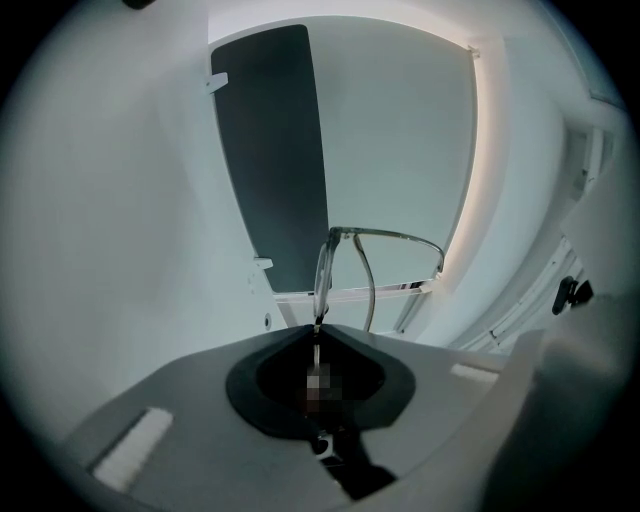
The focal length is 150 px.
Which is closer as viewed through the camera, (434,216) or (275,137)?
(275,137)

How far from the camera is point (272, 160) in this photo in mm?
317

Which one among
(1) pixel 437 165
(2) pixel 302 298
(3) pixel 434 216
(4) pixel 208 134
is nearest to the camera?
(4) pixel 208 134

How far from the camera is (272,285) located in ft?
1.862

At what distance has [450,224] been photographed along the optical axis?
593mm

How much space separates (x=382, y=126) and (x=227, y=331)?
730 mm

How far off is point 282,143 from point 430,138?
1.671 feet

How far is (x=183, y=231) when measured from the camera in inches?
8.37

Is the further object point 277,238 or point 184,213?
point 277,238

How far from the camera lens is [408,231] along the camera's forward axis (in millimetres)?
622

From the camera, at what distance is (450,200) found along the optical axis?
0.518 metres

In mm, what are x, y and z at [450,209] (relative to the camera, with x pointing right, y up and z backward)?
(607, 209, -546)

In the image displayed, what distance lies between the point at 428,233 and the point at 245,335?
84.6 cm

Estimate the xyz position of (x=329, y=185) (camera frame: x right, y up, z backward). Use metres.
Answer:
(0.040, 0.244, -0.500)

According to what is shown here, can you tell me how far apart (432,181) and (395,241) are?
0.304 meters

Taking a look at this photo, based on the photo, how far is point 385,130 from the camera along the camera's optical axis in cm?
38.1

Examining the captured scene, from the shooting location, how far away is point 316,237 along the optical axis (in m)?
0.440

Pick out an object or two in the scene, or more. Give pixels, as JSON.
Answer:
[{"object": "glasses", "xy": [368, 276]}]
